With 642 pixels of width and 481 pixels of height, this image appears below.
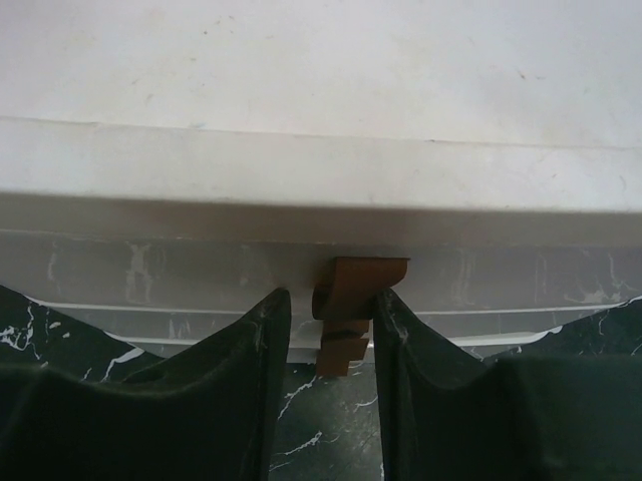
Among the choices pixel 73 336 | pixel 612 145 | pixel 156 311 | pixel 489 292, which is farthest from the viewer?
pixel 73 336

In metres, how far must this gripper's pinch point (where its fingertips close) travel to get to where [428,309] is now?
0.046

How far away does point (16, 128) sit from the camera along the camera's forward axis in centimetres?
9.9

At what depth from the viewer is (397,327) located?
10.2 centimetres

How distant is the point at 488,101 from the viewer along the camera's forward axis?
126 mm

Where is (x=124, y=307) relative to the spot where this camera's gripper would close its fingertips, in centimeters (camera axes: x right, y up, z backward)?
(-7.9, -0.7, -2.6)

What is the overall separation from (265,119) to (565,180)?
0.260 feet

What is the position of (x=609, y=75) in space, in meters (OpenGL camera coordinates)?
(0.089, 0.051, -0.128)

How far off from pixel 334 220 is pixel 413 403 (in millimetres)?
48

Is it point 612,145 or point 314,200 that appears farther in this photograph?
point 612,145

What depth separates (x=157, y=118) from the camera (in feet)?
0.391

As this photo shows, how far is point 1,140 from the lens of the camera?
0.097 meters

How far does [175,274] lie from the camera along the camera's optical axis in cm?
14.4

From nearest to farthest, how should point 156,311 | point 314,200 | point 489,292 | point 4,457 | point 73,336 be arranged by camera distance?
1. point 4,457
2. point 314,200
3. point 489,292
4. point 156,311
5. point 73,336

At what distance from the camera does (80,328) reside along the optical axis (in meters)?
0.318

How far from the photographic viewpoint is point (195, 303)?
171 millimetres

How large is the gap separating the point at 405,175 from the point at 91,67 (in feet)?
0.304

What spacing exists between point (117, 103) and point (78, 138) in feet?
0.086

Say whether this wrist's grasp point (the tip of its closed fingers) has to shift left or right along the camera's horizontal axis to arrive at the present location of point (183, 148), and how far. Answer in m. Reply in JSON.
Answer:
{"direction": "left", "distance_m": 0.034}

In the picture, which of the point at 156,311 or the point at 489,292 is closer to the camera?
the point at 489,292

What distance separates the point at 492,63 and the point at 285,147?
0.248ft

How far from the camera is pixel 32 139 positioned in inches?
3.86

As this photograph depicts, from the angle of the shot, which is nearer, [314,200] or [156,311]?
[314,200]

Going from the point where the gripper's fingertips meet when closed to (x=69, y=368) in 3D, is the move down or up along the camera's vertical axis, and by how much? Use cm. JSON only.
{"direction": "down", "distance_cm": 6.9}

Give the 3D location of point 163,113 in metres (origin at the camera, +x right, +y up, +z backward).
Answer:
(-0.042, 0.034, -0.120)

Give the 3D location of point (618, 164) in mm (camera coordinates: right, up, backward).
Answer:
(75, 19, -103)

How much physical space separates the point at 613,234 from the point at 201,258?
115 millimetres
